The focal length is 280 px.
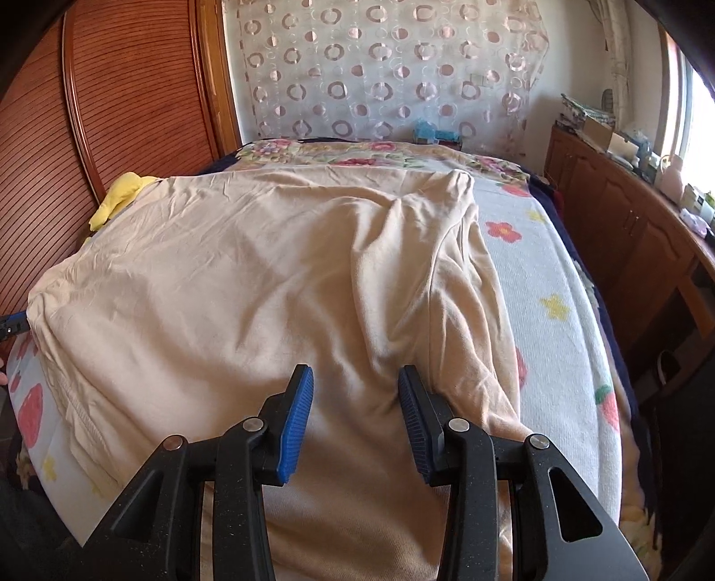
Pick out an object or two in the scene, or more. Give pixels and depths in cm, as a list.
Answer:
- beige garment (250, 268): 19.0 cm

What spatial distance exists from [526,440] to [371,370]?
0.079 metres

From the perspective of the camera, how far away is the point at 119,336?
0.510 ft

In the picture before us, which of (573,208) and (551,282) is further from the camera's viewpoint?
(573,208)

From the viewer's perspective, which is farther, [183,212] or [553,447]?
[183,212]

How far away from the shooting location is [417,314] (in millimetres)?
142

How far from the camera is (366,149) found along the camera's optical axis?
1.146 m

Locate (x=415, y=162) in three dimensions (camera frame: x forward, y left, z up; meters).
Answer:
(1.013, -0.249, 0.588)

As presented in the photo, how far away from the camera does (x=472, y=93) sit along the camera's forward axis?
1305 millimetres

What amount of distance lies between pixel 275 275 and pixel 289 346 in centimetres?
6.0

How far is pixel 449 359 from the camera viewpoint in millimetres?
115

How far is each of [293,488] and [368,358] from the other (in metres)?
0.072

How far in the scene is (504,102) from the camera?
1.256 m

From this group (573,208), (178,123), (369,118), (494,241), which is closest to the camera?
(494,241)

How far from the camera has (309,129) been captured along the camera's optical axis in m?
1.773

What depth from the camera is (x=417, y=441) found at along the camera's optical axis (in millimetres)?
81

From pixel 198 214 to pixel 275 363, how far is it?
0.787ft

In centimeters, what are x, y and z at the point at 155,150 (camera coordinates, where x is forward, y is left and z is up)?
(76.5, 81.4, 62.6)
